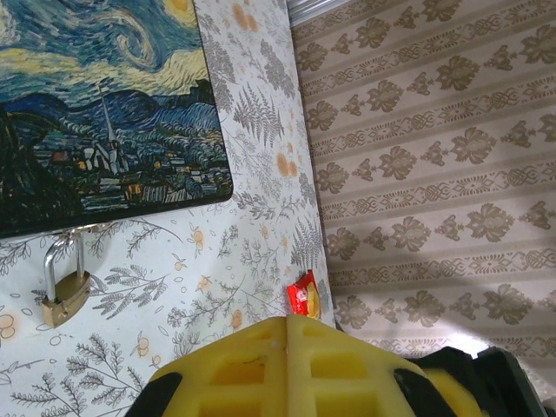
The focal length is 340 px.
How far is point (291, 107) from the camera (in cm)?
64.8
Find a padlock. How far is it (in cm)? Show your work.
Position in the image: (66, 297)
Edge pixels: (46, 280), (89, 280)
Size in pixels = 89 - 46 = 43 px
Physical size ~ 2.4 cm
Depth = focal length * physical size / size in pixels = 340 * 2.4 / 43 = 19.0 cm
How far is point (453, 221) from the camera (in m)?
0.616
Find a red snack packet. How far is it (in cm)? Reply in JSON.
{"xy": [304, 297], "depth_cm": 49.3}
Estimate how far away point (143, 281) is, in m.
0.279
